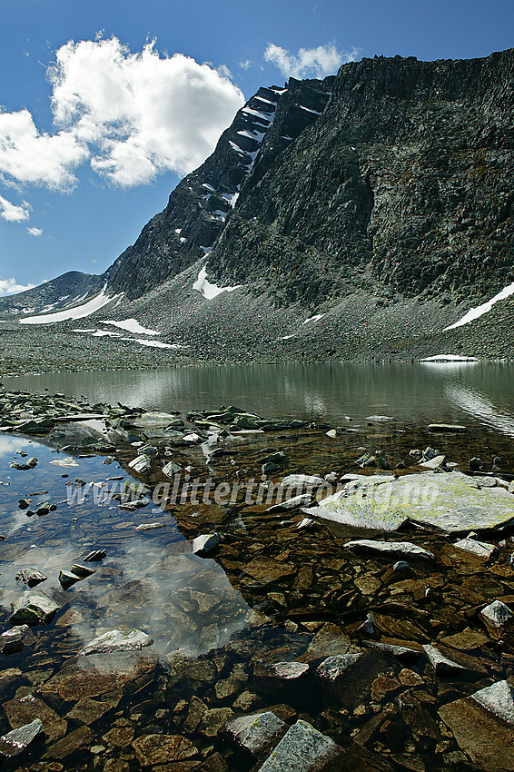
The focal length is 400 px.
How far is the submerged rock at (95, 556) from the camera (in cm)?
563.3
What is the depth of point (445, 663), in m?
3.439
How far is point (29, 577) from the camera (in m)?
5.074
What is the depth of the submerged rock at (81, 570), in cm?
521.9
